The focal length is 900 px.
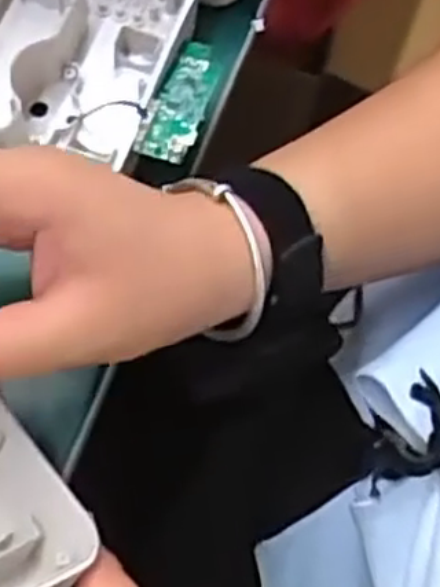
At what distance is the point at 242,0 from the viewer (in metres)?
0.440

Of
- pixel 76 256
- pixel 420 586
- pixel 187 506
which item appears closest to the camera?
pixel 76 256

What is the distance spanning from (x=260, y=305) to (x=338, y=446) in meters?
0.246

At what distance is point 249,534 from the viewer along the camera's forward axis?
0.562 meters

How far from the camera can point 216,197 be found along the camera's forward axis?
1.115 ft

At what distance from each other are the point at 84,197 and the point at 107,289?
0.105 ft

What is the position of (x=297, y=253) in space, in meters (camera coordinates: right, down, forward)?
(0.029, -0.015, 0.340)

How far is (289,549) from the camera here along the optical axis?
45.2 centimetres

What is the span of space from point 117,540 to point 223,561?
0.064m

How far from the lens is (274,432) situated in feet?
1.871

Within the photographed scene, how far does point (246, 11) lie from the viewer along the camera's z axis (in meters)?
0.443

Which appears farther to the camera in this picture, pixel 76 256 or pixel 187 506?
pixel 187 506

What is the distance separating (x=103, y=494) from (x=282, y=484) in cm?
10.9

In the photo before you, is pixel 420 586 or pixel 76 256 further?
pixel 420 586

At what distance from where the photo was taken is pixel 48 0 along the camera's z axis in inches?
16.78

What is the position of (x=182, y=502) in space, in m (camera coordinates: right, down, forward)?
(-0.024, 0.125, 0.557)

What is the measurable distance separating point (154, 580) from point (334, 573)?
14.3 cm

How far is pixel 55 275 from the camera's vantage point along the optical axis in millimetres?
292

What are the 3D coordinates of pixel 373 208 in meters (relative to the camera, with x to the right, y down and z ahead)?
(0.061, -0.035, 0.367)

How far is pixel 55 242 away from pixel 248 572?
33.0cm

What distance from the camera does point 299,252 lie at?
1.113 ft

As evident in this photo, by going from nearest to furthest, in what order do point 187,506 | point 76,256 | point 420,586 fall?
point 76,256 → point 420,586 → point 187,506
